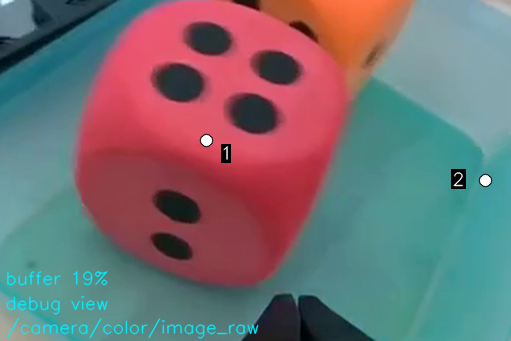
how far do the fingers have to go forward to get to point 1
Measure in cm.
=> 4.0 centimetres.
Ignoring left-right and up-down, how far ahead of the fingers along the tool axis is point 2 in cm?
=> 17.2 centimetres.
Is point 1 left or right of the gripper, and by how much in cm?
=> 2.3 centimetres left.
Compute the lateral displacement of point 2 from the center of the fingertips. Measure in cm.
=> 12.3 centimetres right.
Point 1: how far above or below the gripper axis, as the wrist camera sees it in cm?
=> 3.3 centimetres up.
